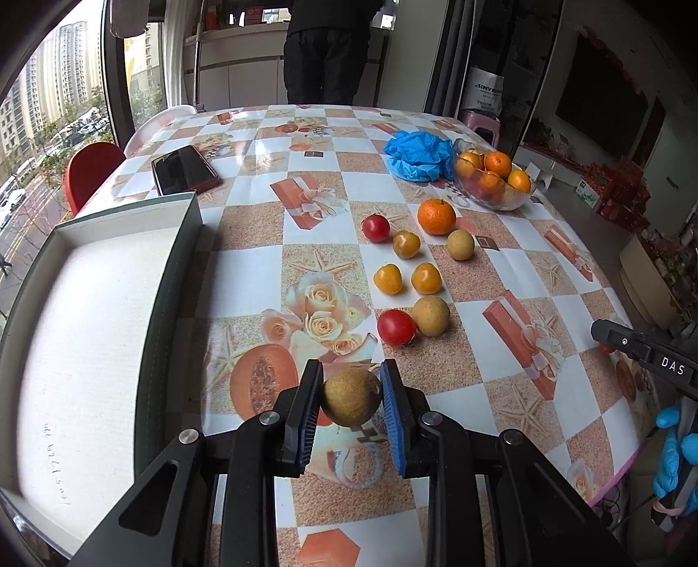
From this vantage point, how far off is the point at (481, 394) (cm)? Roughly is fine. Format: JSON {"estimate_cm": 15}
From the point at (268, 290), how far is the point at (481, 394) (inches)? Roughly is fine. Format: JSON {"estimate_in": 6}
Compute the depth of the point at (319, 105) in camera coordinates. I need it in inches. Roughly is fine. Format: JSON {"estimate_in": 20}
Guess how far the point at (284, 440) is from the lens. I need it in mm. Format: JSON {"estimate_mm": 74}
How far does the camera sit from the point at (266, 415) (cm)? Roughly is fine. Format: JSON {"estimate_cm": 8}
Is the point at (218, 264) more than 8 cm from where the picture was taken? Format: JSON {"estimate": true}
